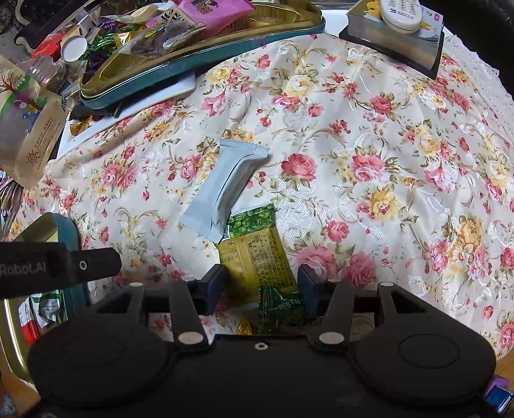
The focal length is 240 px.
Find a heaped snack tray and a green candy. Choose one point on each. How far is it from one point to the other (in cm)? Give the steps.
Heaped snack tray: at (199, 64), depth: about 20.7 cm
Green candy: at (281, 310), depth: about 14.9 cm
Gap in the image plane: about 22.9 cm
Depth gap = 20.7 - 14.9 = 5.8 cm
Distance = sqrt(gap in the image plane^2 + depth gap^2) = sqrt(22.9^2 + 5.8^2) = 23.6 cm
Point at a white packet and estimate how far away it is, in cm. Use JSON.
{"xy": [225, 185], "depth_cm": 16.8}
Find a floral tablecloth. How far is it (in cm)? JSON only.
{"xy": [385, 135], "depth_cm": 18.1}
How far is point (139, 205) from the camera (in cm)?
20.4
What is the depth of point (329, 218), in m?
0.172
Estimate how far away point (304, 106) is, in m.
0.194
